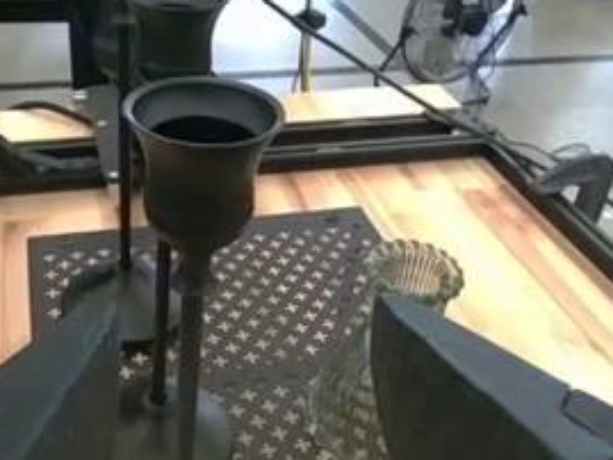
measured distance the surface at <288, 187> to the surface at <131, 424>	47.3 cm.
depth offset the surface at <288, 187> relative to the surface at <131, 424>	45.2 cm.
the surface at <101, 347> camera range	8.5 cm.
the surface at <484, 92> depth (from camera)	307.4 cm.
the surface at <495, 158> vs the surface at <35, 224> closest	The surface at <35, 224>.
